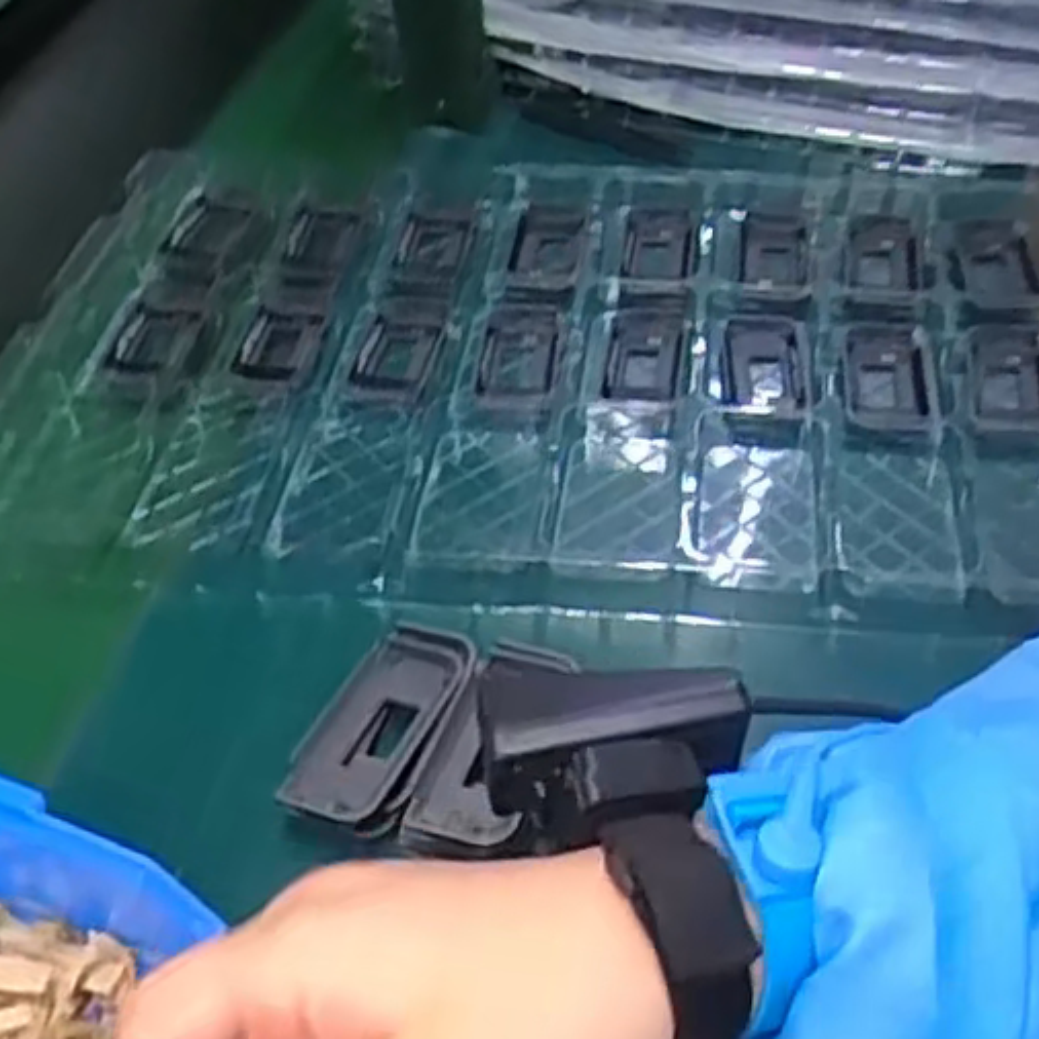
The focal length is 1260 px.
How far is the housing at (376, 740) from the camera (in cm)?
44.1
